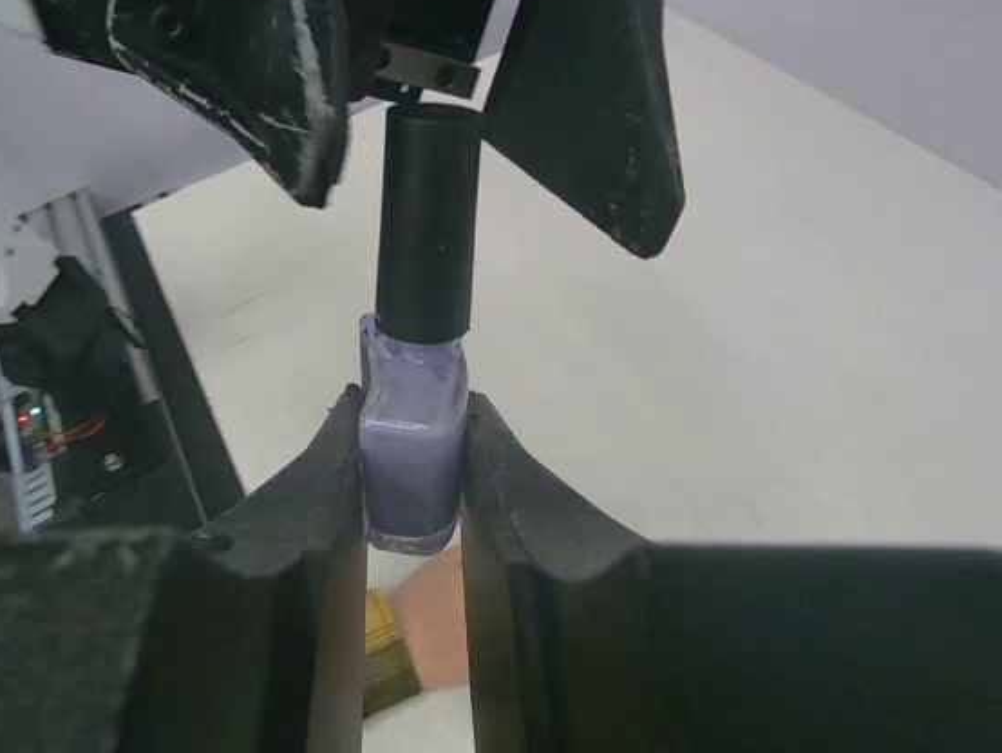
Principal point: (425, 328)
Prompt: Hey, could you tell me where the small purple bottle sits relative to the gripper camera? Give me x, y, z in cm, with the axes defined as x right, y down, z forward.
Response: [-0.2, 1.4, 11.1]

